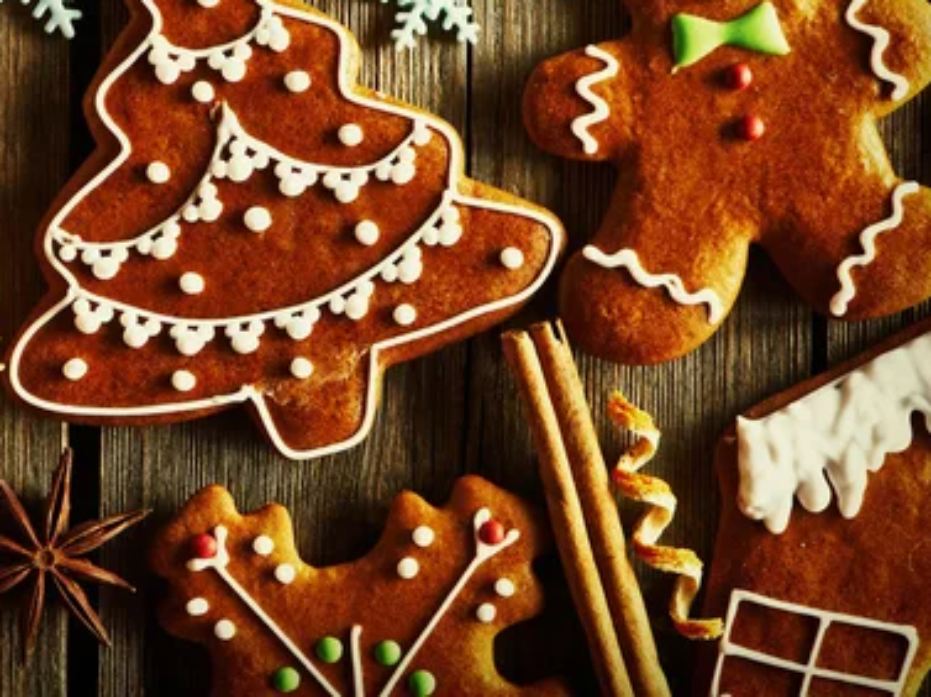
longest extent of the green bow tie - 1.7 centimeters
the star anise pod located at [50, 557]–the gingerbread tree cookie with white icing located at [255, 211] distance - 6.3 centimeters
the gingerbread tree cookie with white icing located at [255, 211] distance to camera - 31.8 centimeters
